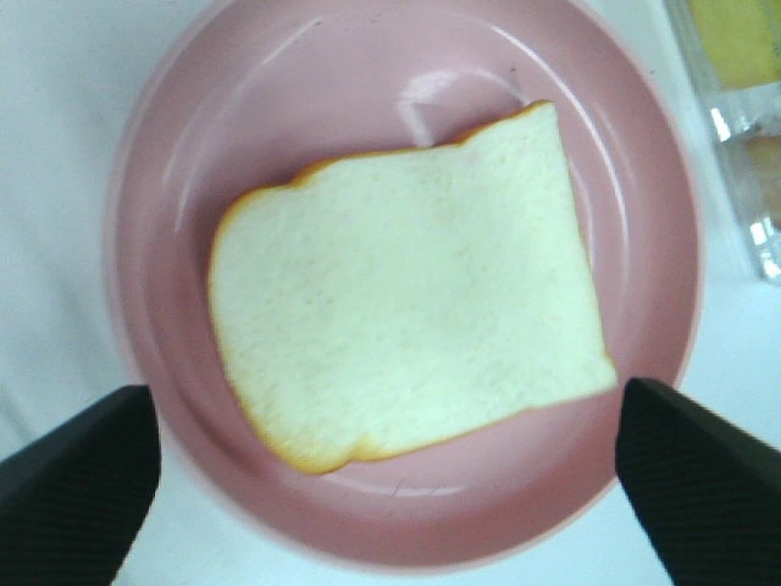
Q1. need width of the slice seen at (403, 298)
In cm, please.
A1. 12.9 cm

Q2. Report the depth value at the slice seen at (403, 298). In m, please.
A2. 0.197 m

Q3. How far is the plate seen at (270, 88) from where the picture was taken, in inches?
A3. 7.8 in

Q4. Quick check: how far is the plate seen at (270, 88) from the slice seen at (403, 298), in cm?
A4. 8.2 cm

